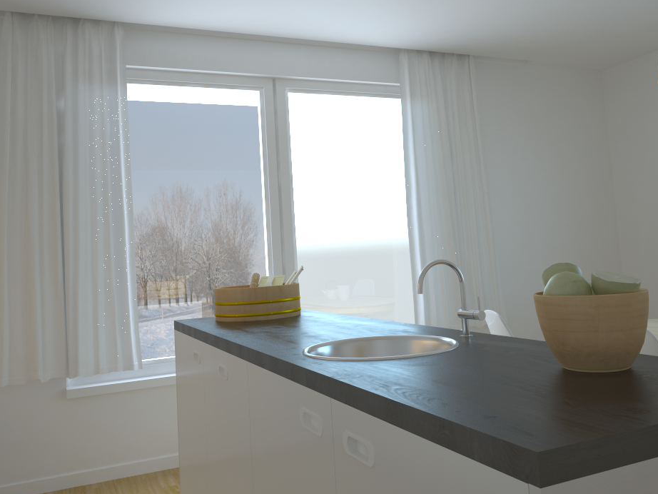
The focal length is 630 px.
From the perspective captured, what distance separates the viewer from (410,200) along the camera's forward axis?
462cm

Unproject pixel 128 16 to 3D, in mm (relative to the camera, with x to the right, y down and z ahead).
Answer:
(-1197, -1378, 3703)

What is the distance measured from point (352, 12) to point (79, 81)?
1.70 meters

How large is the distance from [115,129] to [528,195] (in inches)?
126

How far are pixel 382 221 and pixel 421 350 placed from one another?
2.92 metres

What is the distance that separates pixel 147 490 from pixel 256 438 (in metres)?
2.10

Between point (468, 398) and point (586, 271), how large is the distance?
15.4 feet

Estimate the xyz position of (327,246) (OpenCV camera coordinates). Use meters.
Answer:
(-0.01, 0.00, 4.48)

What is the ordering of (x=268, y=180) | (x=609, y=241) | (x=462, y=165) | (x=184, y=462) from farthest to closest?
(x=609, y=241) → (x=462, y=165) → (x=268, y=180) → (x=184, y=462)

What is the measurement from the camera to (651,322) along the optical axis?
3511 mm

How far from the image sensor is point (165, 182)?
405cm

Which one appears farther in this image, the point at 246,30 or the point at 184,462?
the point at 246,30

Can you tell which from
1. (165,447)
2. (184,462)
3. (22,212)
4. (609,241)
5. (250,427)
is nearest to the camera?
(250,427)

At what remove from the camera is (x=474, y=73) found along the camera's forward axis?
485cm

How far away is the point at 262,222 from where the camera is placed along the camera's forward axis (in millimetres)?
4293

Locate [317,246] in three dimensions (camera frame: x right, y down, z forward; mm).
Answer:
(-77, -4, 4448)

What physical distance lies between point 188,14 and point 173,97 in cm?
58

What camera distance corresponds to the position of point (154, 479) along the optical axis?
3730 mm

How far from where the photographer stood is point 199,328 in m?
2.49

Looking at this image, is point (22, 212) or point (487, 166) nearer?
point (22, 212)

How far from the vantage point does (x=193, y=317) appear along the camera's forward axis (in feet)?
13.4

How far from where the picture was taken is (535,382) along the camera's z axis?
1.11 meters

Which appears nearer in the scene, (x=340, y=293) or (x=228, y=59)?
(x=228, y=59)
